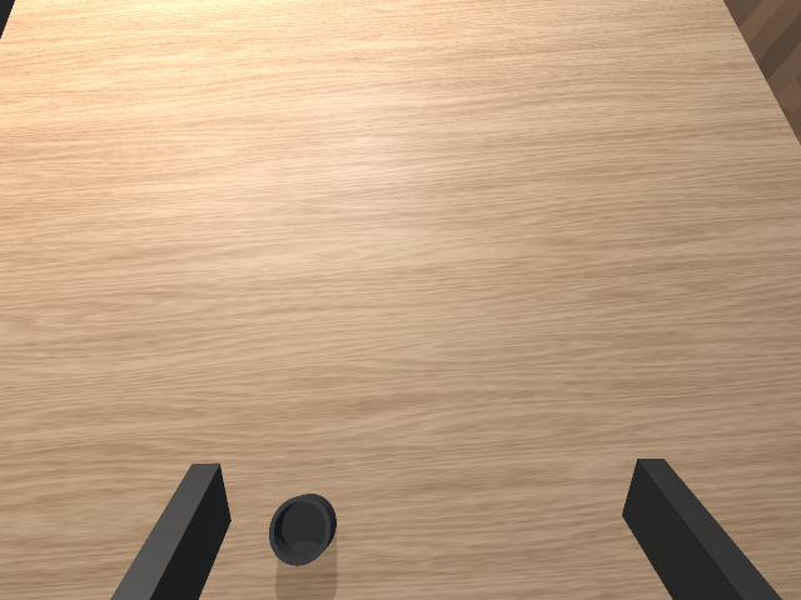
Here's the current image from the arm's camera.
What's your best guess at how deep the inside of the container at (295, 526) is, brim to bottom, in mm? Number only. 17
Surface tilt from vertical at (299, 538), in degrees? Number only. 90
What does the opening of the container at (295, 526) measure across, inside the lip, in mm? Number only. 29
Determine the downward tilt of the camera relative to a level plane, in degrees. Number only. 69
